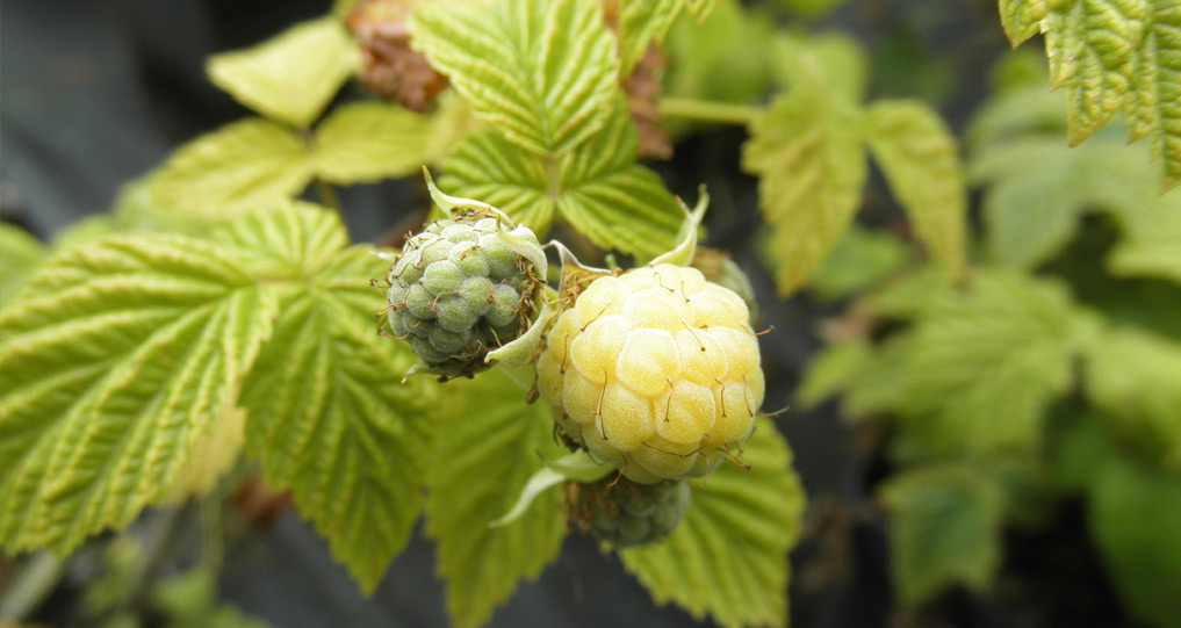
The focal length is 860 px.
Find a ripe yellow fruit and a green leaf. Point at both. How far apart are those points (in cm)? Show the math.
Ripe yellow fruit: at (653, 373), depth ≈ 6.2 cm
Green leaf: at (333, 392), depth ≈ 8.1 cm
Gap across the image ≈ 2.9 cm
Depth gap = 8.1 − 6.2 = 1.9 cm
Total distance = √(gap across the image² + depth gap²) = √(2.9² + 1.9²) = 3.5 cm
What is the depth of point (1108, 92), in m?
0.07
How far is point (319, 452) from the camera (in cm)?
8.0
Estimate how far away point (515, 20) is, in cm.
8.6
